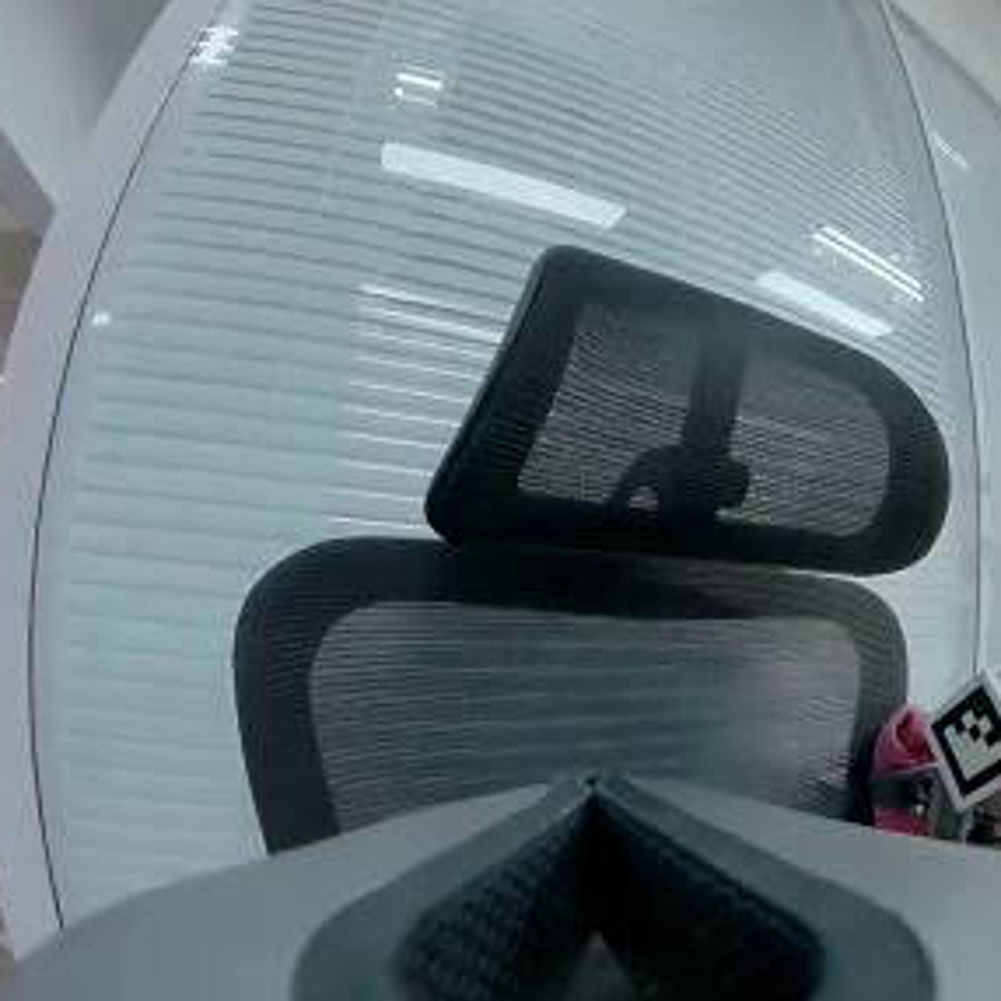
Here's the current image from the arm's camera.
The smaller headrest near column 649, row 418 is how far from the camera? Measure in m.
0.283 m
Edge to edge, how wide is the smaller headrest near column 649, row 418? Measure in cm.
16.7 cm
